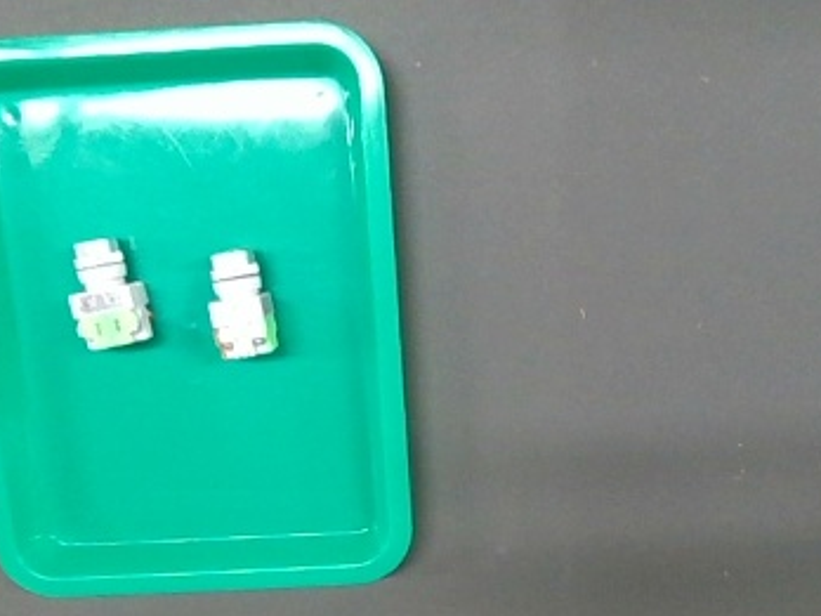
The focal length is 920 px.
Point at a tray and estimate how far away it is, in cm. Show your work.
Pixel: (156, 466)
Edge pixels: (148, 33), (184, 588)
Size in pixels = sqrt((184 - 148)**2 + (588 - 33)**2) = 556 px
Physical size ~ 33.1 cm
Distance = focal length * physical size / size in pixels = 920 * 33.1 / 556 = 54.8 cm
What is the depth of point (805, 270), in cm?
55.6
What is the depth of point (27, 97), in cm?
53.5
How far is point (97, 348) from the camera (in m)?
0.546
